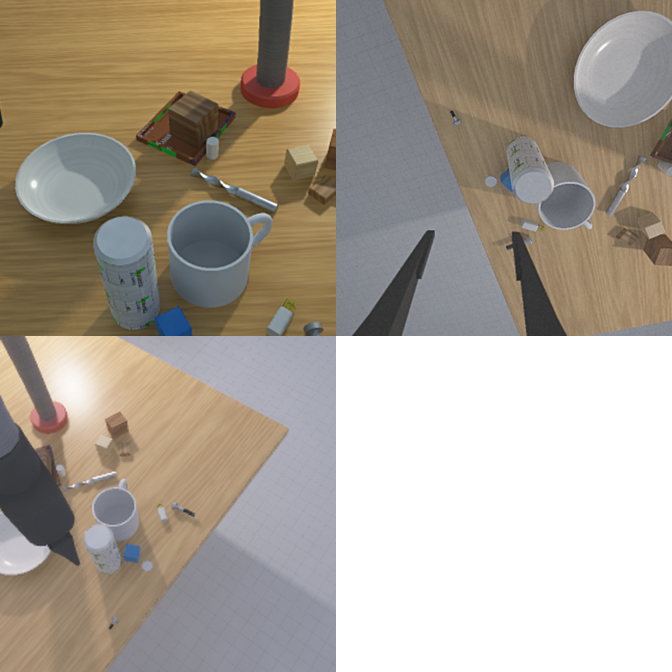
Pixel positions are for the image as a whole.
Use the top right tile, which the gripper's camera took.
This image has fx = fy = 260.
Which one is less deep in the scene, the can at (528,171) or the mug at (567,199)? The can.
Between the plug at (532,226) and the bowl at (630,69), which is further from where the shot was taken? The plug.
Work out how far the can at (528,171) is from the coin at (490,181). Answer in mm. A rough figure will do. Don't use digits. One hundred sixty-two millimetres.
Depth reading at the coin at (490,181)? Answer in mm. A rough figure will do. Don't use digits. Four hundred seventy-five millimetres.
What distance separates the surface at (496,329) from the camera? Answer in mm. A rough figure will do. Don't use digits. One thousand six hundred thirty-nine millimetres.
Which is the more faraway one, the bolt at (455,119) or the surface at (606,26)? The bolt at (455,119).
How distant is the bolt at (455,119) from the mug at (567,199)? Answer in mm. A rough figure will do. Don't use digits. Two hundred fifty millimetres.
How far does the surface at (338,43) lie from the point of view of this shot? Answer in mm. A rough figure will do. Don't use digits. Nine hundred forty-five millimetres.
